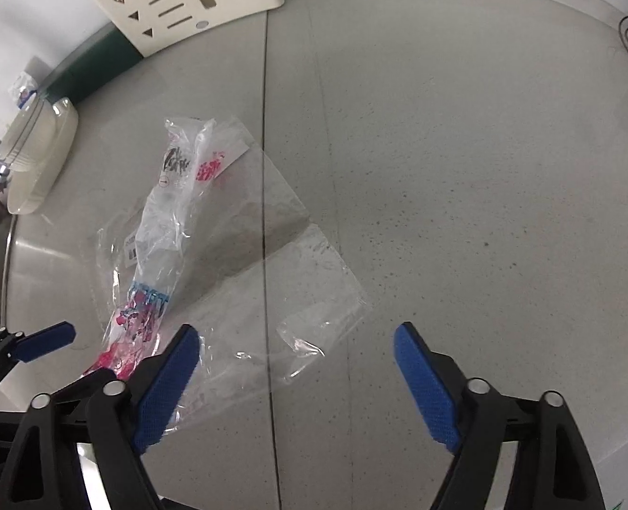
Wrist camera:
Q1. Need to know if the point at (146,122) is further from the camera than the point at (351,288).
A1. Yes

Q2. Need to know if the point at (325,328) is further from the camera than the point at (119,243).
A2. No

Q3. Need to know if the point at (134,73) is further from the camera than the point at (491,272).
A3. Yes

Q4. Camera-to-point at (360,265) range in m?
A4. 0.174 metres

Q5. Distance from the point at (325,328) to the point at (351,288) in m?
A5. 0.029 metres

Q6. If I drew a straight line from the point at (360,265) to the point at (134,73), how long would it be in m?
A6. 0.391 metres

